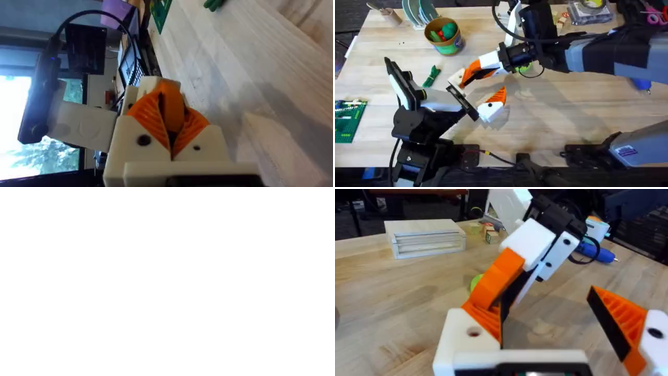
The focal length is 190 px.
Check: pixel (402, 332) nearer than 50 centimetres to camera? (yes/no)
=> Yes.
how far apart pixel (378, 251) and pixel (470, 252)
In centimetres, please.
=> Around 23.2 centimetres.
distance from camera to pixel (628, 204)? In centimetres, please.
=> Around 23.3 centimetres.
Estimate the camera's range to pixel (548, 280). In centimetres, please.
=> Around 52.0 centimetres.
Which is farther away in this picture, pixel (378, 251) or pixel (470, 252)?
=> Pixel (470, 252).
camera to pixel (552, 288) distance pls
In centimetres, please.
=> Around 49.1 centimetres.
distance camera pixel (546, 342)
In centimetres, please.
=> Around 35.1 centimetres.
